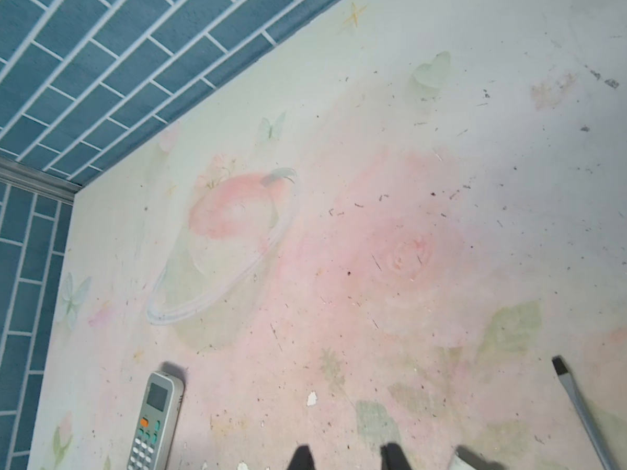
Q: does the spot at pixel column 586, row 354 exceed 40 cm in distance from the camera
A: Nope
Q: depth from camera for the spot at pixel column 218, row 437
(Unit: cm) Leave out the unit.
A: 35.3
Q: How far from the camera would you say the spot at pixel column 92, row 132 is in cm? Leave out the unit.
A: 67.1
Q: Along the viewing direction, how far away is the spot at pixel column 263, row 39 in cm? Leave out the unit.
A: 51.5
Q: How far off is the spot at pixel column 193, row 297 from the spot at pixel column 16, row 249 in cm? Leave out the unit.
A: 50.1
